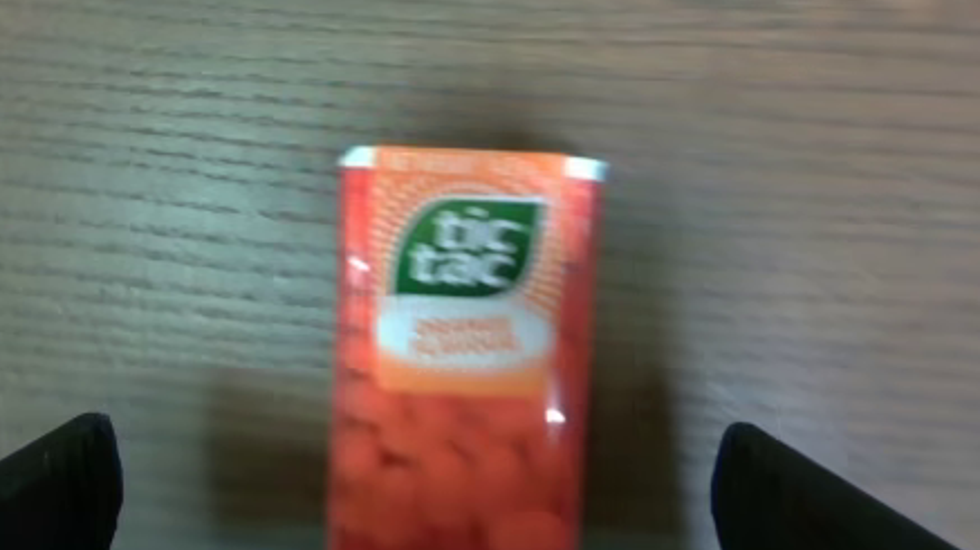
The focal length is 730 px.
What is the current distance between the fingertips and the small orange plastic mint box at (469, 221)?
Options: 35 mm | 23 mm
35 mm
